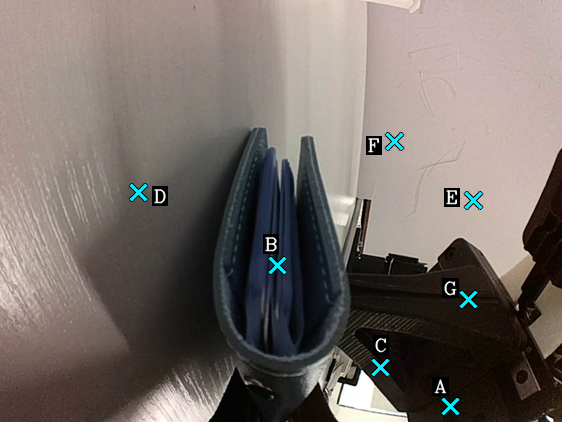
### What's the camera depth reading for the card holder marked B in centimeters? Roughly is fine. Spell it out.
Six centimetres.

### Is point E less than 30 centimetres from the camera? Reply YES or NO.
NO.

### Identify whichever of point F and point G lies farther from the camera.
Point F.

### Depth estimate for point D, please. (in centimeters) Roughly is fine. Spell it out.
Five centimetres.

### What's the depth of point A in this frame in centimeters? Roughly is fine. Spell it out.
Nine centimetres.

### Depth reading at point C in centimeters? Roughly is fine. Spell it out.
Ten centimetres.

